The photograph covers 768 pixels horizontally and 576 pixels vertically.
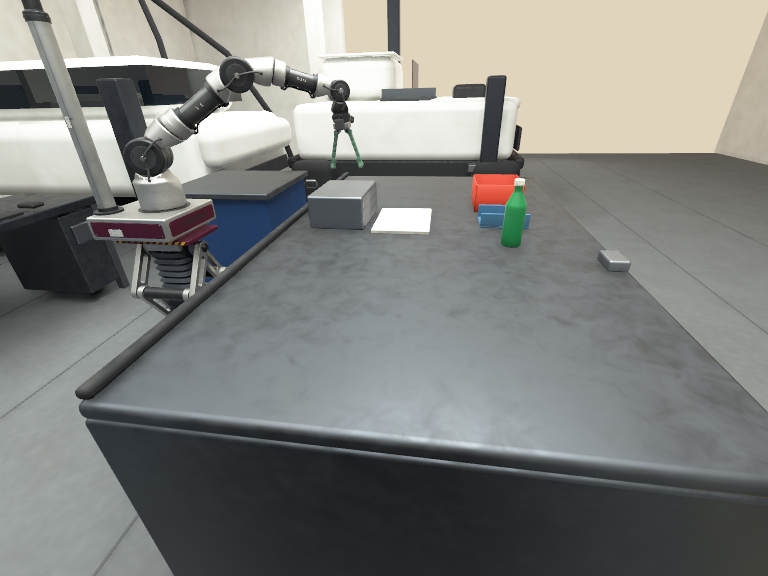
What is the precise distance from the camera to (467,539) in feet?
2.14

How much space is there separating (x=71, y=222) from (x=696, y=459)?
3.48 meters

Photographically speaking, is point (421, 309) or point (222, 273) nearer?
point (421, 309)

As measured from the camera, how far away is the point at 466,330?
81.5cm

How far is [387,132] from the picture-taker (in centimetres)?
464.5

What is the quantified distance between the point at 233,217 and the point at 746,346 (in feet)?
10.78

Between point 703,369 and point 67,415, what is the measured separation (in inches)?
100.58

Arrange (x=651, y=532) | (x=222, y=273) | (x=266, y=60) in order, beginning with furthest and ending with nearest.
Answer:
(x=266, y=60) → (x=222, y=273) → (x=651, y=532)

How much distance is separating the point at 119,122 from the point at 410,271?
2.99 metres

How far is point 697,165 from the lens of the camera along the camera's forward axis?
7143 millimetres

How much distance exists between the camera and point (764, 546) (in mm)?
546

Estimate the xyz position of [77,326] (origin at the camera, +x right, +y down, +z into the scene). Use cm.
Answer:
(-217.6, 27.3, 258.8)

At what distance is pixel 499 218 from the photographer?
4.540 ft

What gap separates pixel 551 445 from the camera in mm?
548

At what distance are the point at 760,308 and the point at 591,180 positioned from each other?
4235mm

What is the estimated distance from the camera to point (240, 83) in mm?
1172

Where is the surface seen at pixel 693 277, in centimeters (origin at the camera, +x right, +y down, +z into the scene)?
(255.6, -8.7, 301.0)

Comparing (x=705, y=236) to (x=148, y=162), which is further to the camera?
(x=705, y=236)

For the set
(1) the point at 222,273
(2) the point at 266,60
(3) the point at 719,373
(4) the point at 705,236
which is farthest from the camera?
(4) the point at 705,236

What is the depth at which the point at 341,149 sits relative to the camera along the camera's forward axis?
15.847ft

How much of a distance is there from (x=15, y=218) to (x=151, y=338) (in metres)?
2.37

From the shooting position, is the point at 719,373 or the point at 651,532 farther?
the point at 719,373

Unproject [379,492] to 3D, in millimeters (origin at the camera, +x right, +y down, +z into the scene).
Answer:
(-8, 352, 627)
